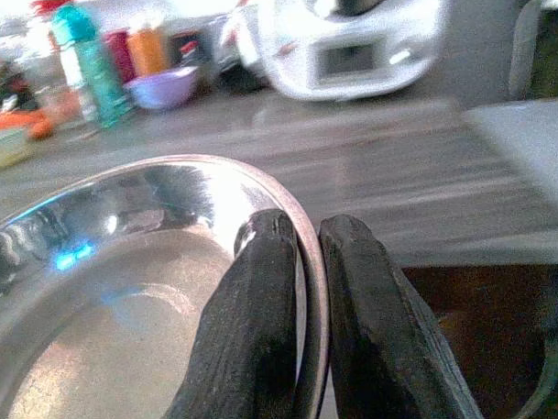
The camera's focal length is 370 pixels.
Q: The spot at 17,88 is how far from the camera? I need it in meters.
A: It's 0.842 meters away.
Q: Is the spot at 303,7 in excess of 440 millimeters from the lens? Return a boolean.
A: true
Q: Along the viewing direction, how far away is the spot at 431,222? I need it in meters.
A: It's 0.268 meters away.
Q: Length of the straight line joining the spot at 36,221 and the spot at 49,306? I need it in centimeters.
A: Straight line: 4.0 centimeters.
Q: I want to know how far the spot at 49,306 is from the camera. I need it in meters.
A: 0.167 meters, roughly.
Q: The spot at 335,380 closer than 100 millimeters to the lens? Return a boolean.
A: true
